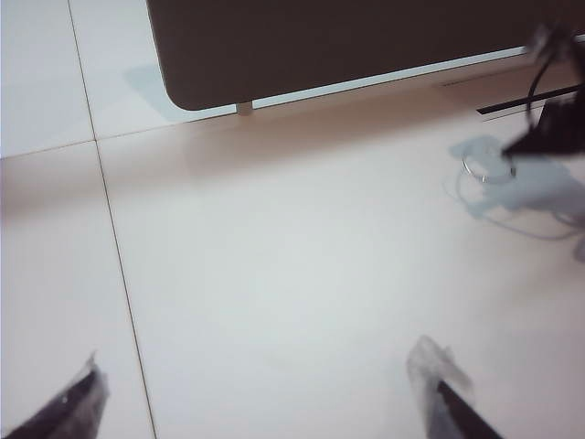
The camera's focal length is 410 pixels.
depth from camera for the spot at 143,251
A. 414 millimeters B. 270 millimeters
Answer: A
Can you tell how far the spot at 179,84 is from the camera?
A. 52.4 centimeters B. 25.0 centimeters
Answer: A
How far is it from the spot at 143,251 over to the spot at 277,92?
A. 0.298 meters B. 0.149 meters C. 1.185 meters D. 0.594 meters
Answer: A
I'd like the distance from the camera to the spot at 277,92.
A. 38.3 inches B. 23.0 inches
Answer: B
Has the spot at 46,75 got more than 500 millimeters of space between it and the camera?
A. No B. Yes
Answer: B
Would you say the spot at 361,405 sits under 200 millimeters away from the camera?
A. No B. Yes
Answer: A
